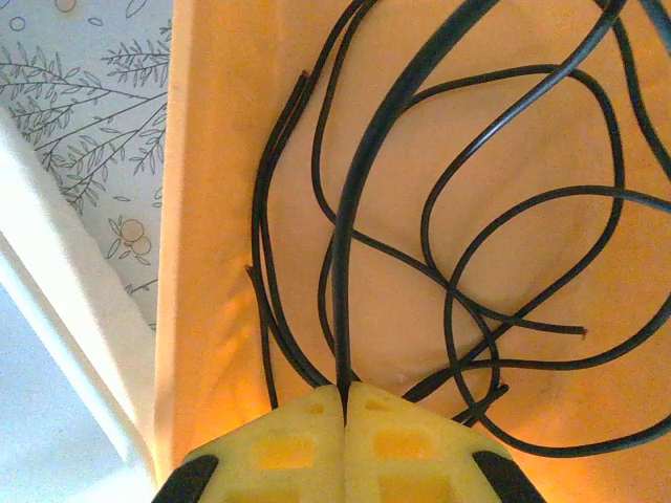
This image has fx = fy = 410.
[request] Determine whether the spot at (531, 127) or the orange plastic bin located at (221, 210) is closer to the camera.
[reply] the orange plastic bin located at (221, 210)
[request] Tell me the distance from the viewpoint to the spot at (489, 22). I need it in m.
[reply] 0.159 m
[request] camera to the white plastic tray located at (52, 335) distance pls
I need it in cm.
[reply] 11.3 cm
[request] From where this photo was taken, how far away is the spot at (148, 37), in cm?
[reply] 16.8 cm
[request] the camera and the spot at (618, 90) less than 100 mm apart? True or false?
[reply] false
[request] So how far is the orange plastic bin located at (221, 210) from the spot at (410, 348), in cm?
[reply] 9.7 cm
